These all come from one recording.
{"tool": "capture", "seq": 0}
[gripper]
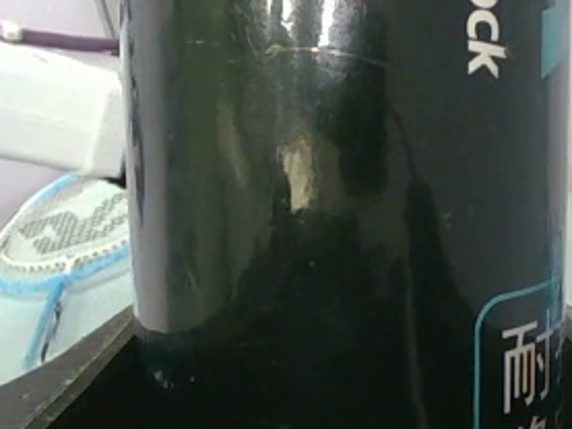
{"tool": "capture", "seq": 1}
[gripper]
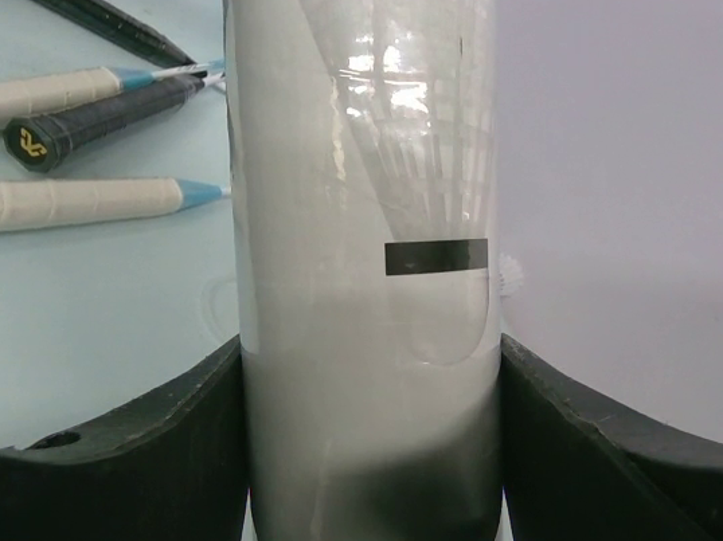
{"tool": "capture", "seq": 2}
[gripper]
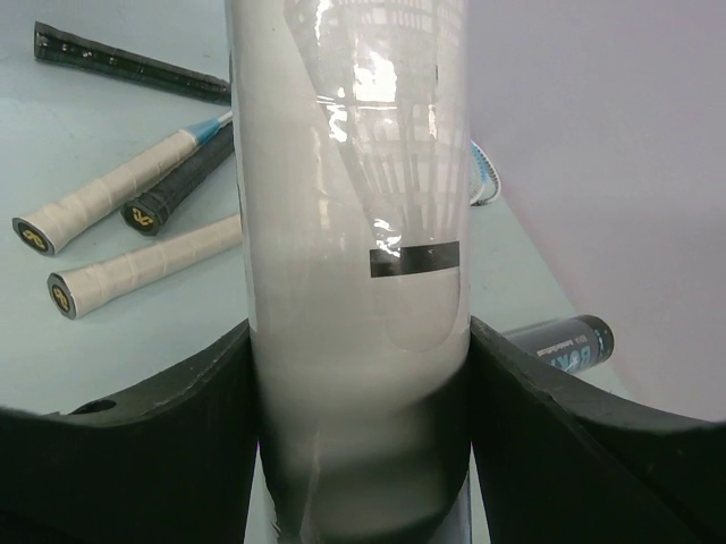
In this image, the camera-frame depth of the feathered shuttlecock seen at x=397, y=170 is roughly 99 millimeters.
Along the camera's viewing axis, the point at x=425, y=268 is 103 millimeters out.
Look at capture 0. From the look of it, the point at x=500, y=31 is 93 millimeters from the camera.
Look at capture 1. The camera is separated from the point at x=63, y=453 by 69 millimeters.
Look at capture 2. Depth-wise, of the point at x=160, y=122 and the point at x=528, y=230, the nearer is the point at x=160, y=122.
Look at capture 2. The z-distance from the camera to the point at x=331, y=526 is 105 millimeters.
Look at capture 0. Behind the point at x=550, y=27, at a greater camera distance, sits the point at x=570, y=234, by 610 millimeters.
